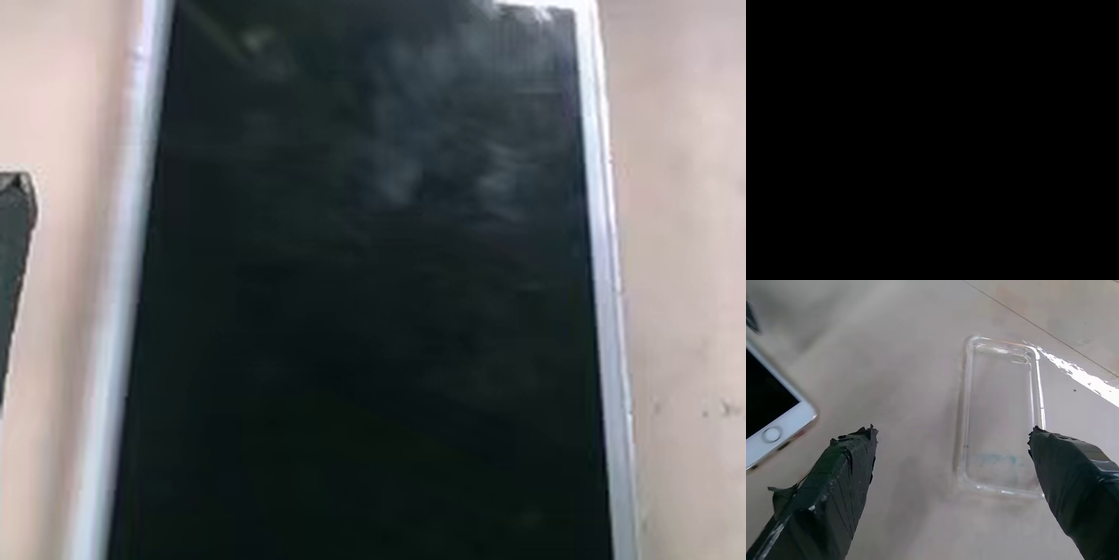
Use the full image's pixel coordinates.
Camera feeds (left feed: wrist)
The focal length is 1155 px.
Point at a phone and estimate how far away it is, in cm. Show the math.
Location: (374, 342)
Edge pixels: (88, 361), (625, 361)
Apparent size = 625 − 88 = 537 px
True size ≈ 5.5 cm
Distance from the camera = focal length × true size / apparent size = 1155 × 5.5 / 537 = 11.8 cm
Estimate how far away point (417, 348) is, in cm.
11.9
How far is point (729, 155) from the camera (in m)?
0.141
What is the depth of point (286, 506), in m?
0.111
